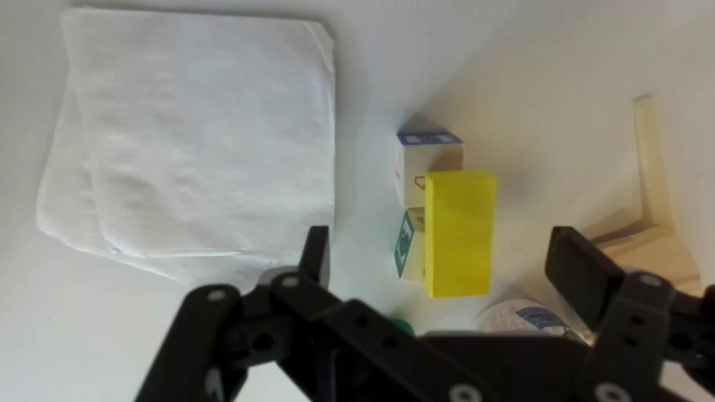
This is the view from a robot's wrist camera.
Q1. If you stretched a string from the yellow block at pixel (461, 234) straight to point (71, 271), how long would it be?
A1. 8.5 in

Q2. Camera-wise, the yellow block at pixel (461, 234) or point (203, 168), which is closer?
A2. the yellow block at pixel (461, 234)

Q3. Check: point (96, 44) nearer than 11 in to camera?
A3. yes

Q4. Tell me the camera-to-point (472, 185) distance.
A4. 6.7 in

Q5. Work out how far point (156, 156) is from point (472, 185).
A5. 6.2 in

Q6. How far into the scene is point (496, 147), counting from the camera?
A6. 8.6 in

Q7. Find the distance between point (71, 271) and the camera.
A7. 9.2 in

